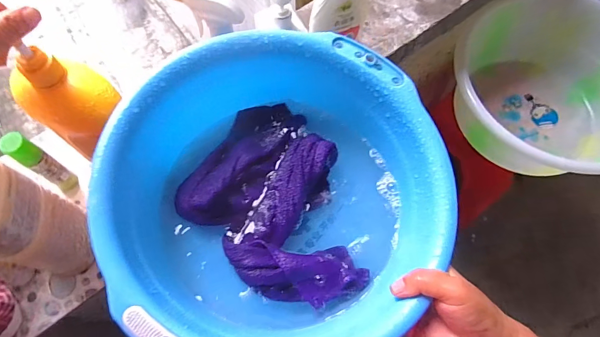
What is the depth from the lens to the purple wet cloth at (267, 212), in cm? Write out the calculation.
Edge pixels: (222, 140), (364, 289)
True size across the view ≈ 22.9 cm
Size in pixels = √((364 − 222)² + (289 − 140)²) = 206 px
Focal length ≈ 350 px
Depth = focal length × true size ÷ size in pixels = 350 × 22.9 ÷ 206 = 38.9 cm
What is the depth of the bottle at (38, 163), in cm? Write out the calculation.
Edge pixels: (0, 138), (78, 187)
True size across the view ≈ 13.8 cm
Size in pixels = √((78 − 0)² + (187 − 138)²) = 92 px
Depth = focal length × true size ÷ size in pixels = 350 × 13.8 ÷ 92 = 52.5 cm
